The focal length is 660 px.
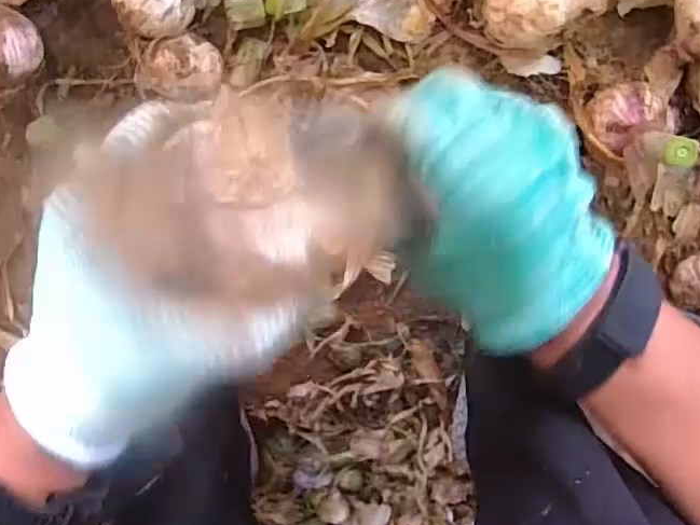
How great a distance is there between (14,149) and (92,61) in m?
0.074

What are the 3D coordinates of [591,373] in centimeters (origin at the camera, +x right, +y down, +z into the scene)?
(9.6, 4.4, 24.9)

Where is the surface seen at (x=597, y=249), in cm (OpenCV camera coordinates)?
(9.5, -0.5, 24.2)

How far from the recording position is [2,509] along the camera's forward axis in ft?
0.624

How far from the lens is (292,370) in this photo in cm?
45.5

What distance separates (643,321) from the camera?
0.239 m

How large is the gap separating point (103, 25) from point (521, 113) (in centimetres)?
25.7

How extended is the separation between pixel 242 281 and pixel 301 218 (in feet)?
0.099

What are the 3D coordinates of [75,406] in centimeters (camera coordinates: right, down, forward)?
(-7.9, 4.2, 17.6)

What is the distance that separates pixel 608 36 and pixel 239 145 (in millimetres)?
292

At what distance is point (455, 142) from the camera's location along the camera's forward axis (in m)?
0.204

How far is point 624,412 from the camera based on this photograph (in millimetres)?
246

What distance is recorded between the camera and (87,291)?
6.69 inches

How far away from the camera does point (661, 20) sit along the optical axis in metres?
0.370

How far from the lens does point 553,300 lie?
0.227 meters

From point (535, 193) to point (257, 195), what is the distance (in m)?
0.089

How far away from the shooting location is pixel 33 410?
0.597ft
